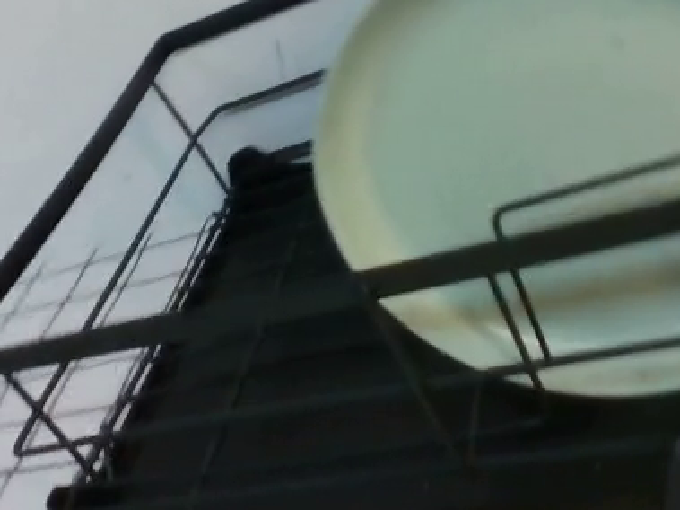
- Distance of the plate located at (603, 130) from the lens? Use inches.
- about 15.2 in
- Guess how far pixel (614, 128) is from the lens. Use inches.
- about 15.1 in
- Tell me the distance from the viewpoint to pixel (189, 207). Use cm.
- about 72.6 cm
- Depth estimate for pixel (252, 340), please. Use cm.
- about 58.6 cm
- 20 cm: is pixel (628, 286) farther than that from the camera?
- yes
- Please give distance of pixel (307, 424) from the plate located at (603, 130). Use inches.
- about 8.2 in
